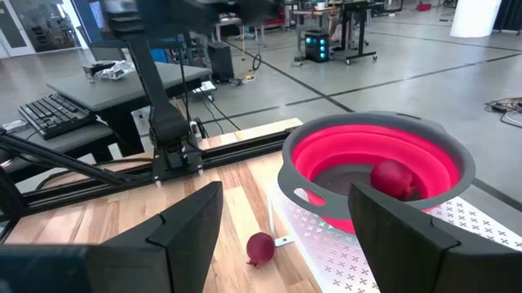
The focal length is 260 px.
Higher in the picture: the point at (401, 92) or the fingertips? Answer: In the picture, the point at (401, 92) appears higher than the fingertips.
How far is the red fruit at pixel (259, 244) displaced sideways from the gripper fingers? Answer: 13 millimetres left or so.
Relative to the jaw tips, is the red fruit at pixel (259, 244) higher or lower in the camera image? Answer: In the camera image, the red fruit at pixel (259, 244) appears lower than the jaw tips.
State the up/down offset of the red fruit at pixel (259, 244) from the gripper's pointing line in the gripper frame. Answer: Looks like 242 millimetres down.
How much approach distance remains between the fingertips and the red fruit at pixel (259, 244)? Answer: 247 millimetres ahead.
